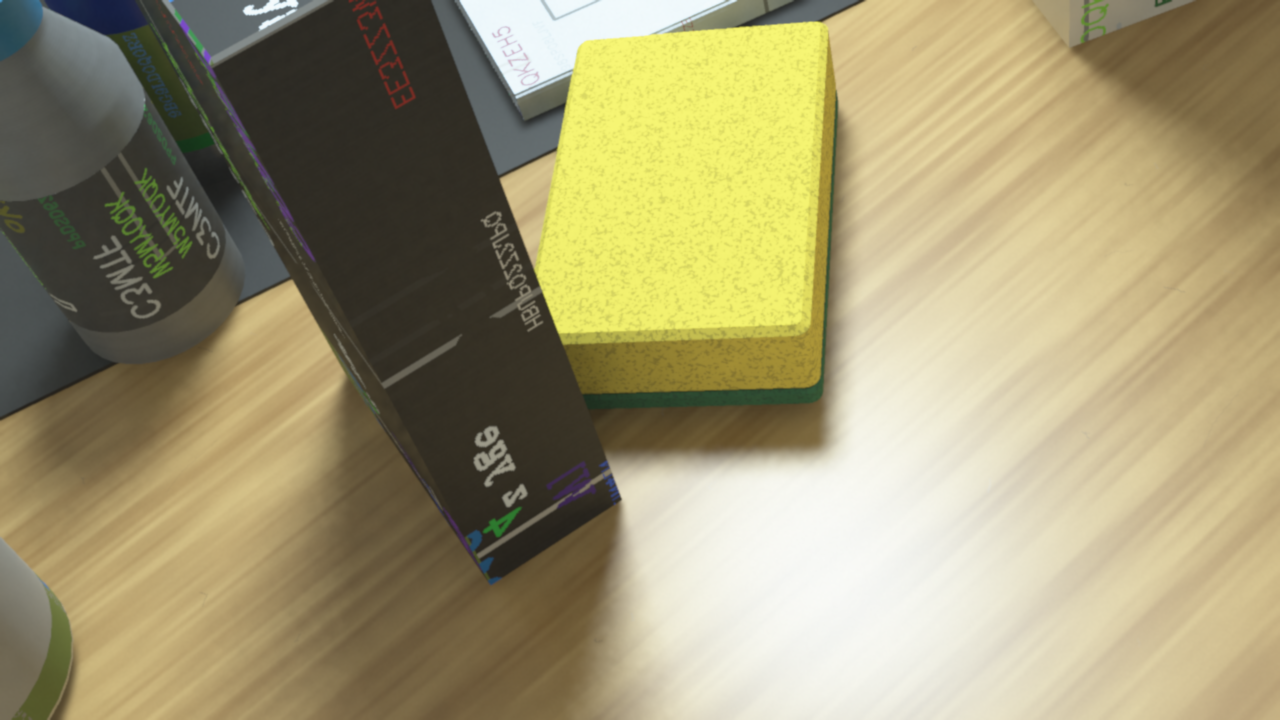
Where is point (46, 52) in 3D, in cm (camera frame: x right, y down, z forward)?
(-14.8, -7.7, 40.9)

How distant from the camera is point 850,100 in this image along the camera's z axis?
1.594 feet

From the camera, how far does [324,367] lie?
0.463 metres

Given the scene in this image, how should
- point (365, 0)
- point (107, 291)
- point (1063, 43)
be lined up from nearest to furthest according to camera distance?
point (365, 0) < point (107, 291) < point (1063, 43)

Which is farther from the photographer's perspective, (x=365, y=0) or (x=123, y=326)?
(x=123, y=326)

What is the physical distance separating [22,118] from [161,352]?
0.289ft

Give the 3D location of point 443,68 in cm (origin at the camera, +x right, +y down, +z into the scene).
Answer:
(-3.6, -5.3, 29.9)

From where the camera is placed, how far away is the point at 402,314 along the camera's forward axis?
0.332 m

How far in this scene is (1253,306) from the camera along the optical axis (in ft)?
1.354

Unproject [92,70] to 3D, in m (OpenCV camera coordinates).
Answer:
(-0.140, -0.074, 0.418)

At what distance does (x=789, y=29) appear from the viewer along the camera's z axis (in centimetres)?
46.1

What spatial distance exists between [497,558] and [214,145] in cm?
18.3

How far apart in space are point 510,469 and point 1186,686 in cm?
15.8

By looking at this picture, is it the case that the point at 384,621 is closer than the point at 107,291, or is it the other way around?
the point at 384,621

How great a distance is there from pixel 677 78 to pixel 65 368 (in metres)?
0.198

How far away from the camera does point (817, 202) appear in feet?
1.384

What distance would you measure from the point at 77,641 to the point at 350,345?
0.125 metres

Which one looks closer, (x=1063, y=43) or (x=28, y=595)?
(x=28, y=595)

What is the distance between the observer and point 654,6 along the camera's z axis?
0.511 metres

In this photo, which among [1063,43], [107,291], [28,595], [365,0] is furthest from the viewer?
[1063,43]

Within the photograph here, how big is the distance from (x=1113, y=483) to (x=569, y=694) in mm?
138

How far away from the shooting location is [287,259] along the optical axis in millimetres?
394

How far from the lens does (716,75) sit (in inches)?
17.94
